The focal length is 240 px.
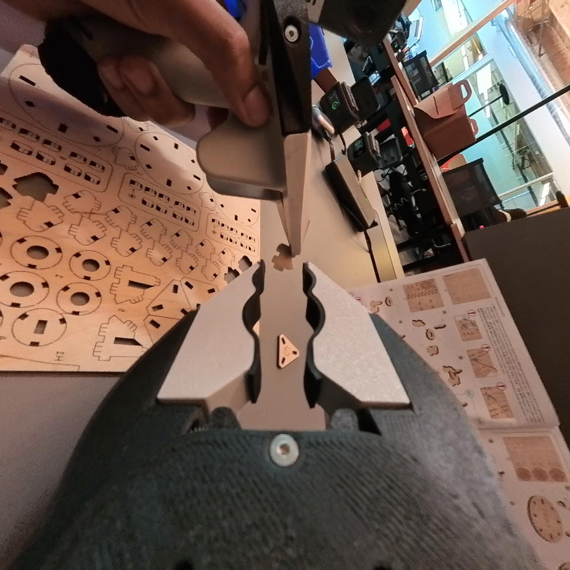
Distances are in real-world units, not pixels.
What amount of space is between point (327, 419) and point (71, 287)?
0.737 feet

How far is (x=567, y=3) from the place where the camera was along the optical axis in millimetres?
4010

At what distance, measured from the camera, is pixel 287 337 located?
0.757 feet

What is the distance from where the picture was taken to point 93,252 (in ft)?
0.448

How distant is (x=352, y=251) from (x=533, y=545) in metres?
0.367

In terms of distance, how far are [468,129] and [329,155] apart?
2.008 meters

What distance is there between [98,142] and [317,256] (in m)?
0.237

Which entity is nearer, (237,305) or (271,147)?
(237,305)

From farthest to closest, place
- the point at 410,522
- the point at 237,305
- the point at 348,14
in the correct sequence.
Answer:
the point at 348,14 → the point at 237,305 → the point at 410,522

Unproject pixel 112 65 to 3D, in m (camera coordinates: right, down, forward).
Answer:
(-0.083, -0.105, 0.115)

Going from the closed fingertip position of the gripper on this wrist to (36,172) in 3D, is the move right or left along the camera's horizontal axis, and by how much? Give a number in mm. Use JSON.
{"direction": "left", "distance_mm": 134}

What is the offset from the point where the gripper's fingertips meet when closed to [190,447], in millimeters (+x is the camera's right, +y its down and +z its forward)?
(-20, 49, -102)

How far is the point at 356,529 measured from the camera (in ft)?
0.132

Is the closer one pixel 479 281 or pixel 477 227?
pixel 479 281

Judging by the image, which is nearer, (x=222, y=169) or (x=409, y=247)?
(x=222, y=169)

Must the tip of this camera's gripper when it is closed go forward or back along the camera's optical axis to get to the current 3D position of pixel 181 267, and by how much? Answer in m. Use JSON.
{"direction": "forward", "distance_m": 0.019}

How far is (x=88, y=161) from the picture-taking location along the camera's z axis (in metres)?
0.149

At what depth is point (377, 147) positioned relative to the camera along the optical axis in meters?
0.511

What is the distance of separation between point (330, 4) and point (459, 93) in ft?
7.300

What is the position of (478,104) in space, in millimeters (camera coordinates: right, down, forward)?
(3846, -3592, 4756)

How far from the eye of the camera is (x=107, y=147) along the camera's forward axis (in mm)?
160

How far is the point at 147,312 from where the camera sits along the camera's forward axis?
147 millimetres

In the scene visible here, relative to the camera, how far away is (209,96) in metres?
0.128

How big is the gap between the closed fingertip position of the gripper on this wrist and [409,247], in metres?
2.004

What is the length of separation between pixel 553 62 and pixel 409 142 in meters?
5.182

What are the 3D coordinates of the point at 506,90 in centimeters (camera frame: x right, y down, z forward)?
(397.0, -348.5, 429.6)

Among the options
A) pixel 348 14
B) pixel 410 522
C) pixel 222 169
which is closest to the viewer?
pixel 410 522
